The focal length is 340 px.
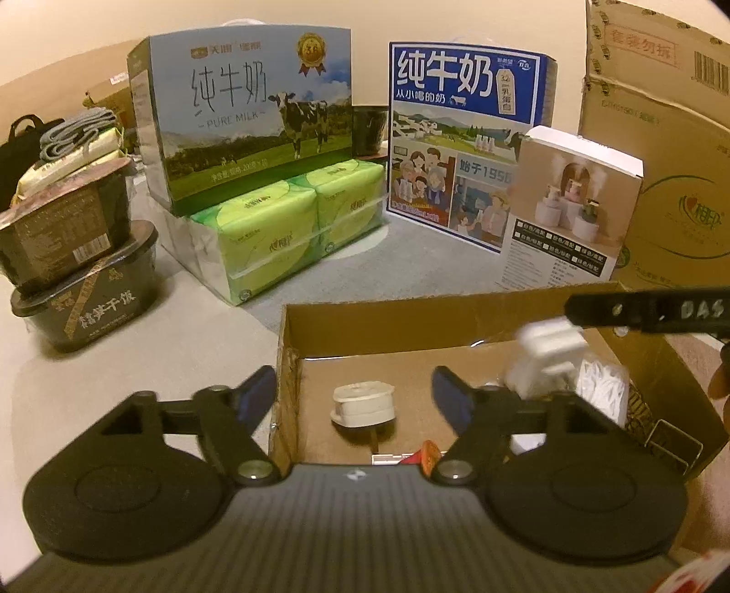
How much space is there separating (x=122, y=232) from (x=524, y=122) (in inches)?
18.59

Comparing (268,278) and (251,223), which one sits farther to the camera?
(268,278)

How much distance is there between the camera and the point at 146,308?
343 millimetres

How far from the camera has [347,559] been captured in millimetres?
39

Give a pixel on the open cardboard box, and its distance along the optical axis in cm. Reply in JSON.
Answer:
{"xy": [411, 319], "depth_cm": 27.3}

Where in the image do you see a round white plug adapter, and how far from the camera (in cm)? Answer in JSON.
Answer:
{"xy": [362, 403], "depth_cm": 20.5}

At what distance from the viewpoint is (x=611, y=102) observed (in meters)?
0.277

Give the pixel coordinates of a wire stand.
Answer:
(671, 440)

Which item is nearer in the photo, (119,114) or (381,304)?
(381,304)

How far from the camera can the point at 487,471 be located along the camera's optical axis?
0.059m

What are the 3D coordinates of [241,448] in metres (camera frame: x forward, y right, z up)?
(0.067, -0.026, -0.035)

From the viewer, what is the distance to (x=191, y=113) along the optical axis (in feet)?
0.905

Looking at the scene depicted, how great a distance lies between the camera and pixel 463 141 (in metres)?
0.398

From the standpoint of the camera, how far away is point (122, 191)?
0.927ft

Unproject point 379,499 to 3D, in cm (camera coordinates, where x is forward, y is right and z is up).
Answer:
(5.3, 0.4, -3.8)

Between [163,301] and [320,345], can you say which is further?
[163,301]

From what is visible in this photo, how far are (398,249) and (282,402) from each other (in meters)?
0.299

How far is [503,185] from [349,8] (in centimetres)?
107.0

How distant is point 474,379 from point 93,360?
0.377m

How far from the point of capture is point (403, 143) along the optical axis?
46.2 cm
